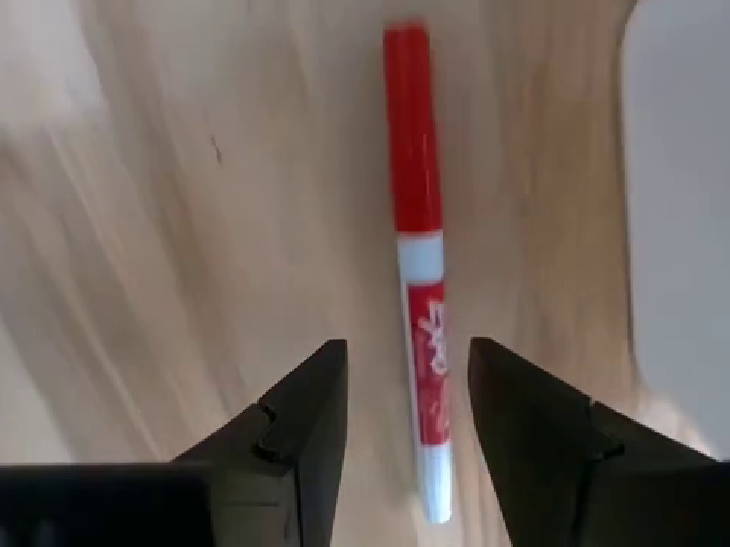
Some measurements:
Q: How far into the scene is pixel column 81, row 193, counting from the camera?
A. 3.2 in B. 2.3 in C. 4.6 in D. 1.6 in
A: C. 4.6 in
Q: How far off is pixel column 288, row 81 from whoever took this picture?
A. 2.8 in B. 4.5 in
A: B. 4.5 in
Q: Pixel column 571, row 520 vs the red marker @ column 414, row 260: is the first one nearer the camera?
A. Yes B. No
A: A. Yes
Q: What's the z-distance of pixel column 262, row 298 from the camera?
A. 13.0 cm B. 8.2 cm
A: A. 13.0 cm
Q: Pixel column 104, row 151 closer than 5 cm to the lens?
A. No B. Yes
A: A. No
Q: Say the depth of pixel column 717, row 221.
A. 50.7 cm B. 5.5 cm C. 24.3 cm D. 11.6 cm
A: D. 11.6 cm
